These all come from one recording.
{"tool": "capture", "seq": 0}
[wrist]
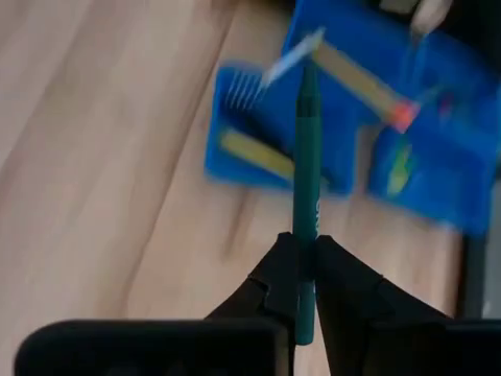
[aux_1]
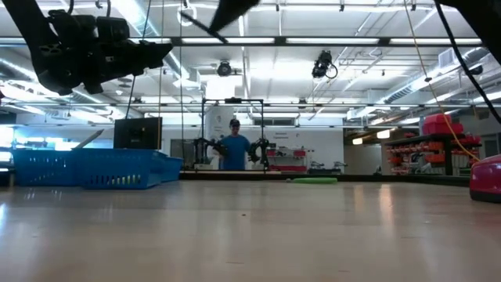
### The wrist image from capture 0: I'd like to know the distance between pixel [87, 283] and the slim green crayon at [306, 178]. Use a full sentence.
Between pixel [87, 283] and the slim green crayon at [306, 178], the distance is 283 mm.

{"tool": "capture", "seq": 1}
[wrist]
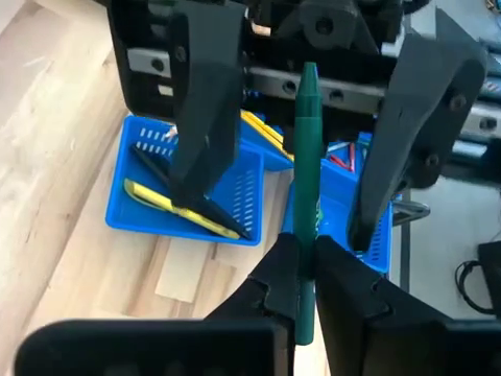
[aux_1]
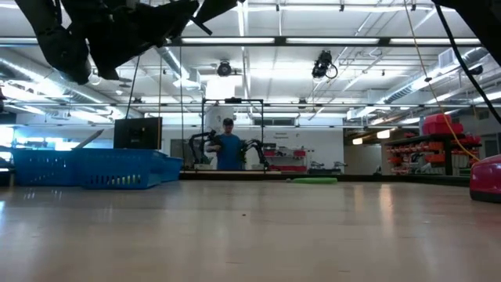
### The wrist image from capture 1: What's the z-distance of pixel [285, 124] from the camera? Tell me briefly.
The camera depth at pixel [285, 124] is 158 mm.

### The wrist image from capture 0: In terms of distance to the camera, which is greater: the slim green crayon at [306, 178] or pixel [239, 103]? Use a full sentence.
Seen from the camera, of the slim green crayon at [306, 178] and pixel [239, 103] the further one is pixel [239, 103].

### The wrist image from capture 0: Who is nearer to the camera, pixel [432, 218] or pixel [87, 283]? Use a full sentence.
From the camera's viewpoint, the closer of pixel [432, 218] and pixel [87, 283] is pixel [87, 283].

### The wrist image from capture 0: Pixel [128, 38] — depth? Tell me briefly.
Measured from the camera, pixel [128, 38] is 366 mm away.

